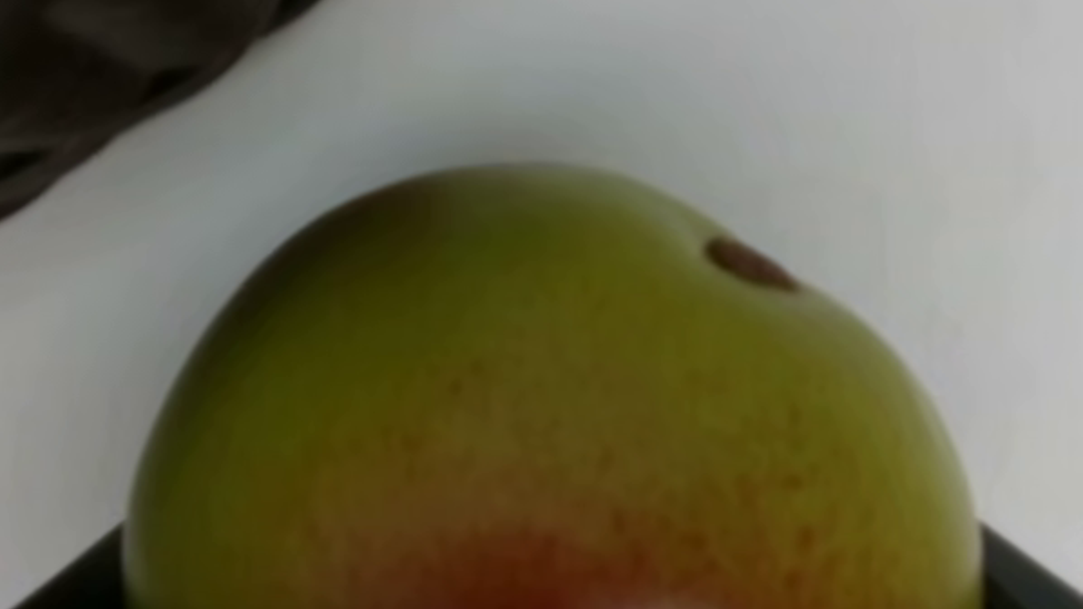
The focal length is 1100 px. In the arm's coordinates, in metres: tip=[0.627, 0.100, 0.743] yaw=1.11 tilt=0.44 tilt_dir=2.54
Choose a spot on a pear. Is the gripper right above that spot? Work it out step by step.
Pear: at (549, 444)
Going straight down, the gripper lands at: (545, 528)
Gap right in the picture: about -0.004 m
Gap up in the picture: about 0.016 m
Picture right, in the arm's axes = (cos(yaw), sin(yaw)) = (cos(1.11), sin(1.11)) = (0.445, 0.896)
Picture up, in the arm's axes = (-sin(yaw), cos(yaw)) = (-0.896, 0.445)
Move = gap right * picture right + gap up * picture up = -0.004 * (0.445, 0.896) + 0.016 * (-0.896, 0.445) = (-0.016, 0.004) m
New position = tip + move = (0.627, 0.100) + (-0.016, 0.004) = (0.611, 0.104) m
Distance to move = sqrt((-0.016)^2 + 0.004^2) = 0.016 m
Lined up (within 0.02 m)? 0.016 < 0.02, so yes
